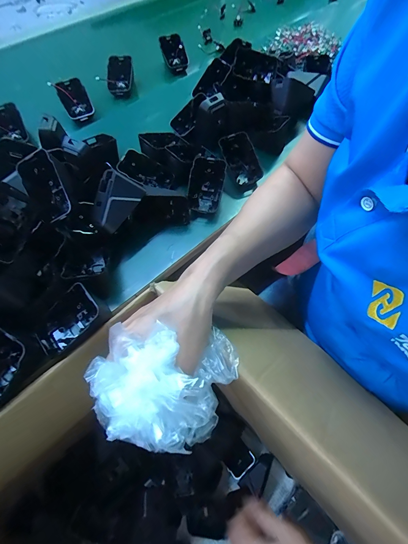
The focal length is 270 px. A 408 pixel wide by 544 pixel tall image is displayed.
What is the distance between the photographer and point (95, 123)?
46.3 cm

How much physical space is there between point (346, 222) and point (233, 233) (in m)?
0.10

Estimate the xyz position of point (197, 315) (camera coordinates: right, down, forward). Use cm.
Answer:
(-0.5, 3.7, 23.2)

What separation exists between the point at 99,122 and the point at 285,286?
419mm

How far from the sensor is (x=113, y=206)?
29.3 cm

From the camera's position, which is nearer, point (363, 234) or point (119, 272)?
point (363, 234)

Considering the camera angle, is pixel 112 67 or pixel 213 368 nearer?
pixel 213 368

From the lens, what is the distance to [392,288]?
0.557 feet

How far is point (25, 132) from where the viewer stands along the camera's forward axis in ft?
1.44

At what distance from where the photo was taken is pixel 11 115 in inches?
17.09

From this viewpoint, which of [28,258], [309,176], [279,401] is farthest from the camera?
[309,176]

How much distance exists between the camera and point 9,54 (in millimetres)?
604

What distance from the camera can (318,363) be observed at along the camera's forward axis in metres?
0.33

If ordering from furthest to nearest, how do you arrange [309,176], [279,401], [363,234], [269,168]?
[269,168]
[309,176]
[279,401]
[363,234]

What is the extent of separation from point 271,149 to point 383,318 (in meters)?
0.32

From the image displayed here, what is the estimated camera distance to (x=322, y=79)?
1.438ft

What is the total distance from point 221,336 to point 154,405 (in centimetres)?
8.4

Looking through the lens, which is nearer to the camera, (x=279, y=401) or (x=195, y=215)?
(x=279, y=401)

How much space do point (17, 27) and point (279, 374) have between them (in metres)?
0.98

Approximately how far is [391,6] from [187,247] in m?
0.27

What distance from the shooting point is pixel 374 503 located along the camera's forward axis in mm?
200

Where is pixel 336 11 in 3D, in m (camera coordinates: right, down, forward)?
(0.390, -0.767, 0.810)

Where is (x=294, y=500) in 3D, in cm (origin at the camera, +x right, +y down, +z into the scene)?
(13.5, 34.1, 41.0)
